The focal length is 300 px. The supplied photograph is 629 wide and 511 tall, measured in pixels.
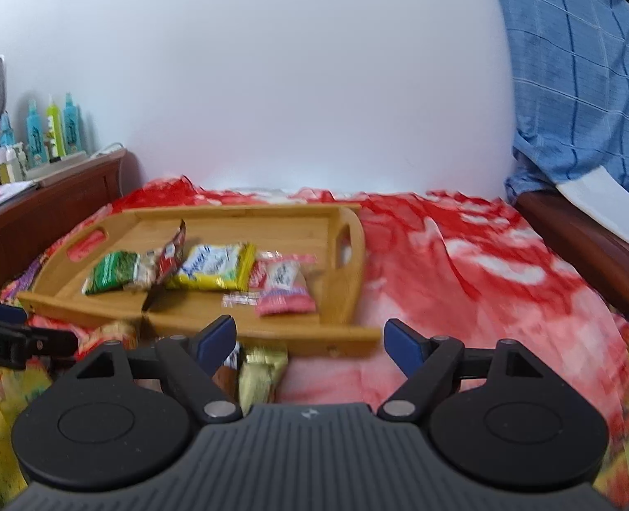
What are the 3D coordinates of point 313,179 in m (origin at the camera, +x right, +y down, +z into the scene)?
(-0.002, -0.168, 0.668)

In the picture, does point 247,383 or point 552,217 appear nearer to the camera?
point 247,383

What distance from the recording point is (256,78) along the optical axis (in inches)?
22.71

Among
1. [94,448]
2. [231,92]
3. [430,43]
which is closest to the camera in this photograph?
[94,448]

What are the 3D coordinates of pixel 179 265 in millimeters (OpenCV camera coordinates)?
(-133, 11, 281)

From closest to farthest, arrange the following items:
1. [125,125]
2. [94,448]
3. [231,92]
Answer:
1. [94,448]
2. [231,92]
3. [125,125]

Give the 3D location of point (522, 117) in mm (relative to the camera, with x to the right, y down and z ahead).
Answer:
(417, -272, 465)

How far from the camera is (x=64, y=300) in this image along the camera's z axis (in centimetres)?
21.8

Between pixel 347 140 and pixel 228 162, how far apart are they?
27.7cm

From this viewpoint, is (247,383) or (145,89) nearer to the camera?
(247,383)

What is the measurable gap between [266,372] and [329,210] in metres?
0.269

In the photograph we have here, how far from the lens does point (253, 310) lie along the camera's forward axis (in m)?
0.241

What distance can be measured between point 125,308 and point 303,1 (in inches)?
25.45

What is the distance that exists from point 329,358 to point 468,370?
128mm

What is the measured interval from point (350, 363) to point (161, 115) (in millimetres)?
729

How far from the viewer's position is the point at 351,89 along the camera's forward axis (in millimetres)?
565

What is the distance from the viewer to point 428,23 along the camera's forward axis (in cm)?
46.7

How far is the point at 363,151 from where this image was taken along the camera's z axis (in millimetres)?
623

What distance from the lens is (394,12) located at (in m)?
0.469

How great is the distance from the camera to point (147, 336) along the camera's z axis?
0.681 ft

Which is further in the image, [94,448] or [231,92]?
[231,92]

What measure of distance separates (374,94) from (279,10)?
28.3cm

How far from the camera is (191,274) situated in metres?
0.262
